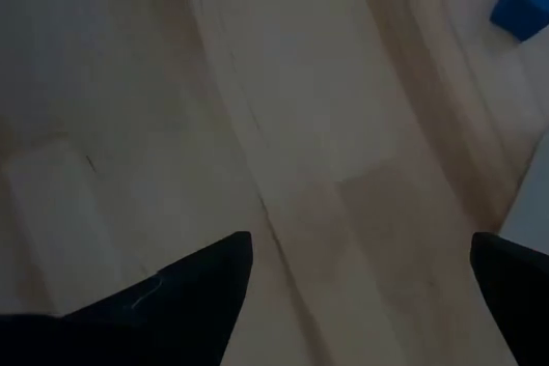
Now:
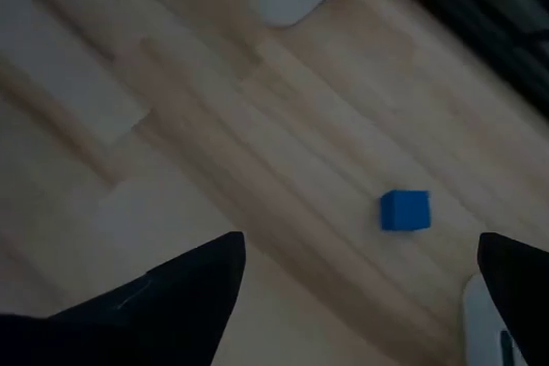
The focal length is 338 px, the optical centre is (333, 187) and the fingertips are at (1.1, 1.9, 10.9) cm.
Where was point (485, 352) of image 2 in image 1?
[542, 198]
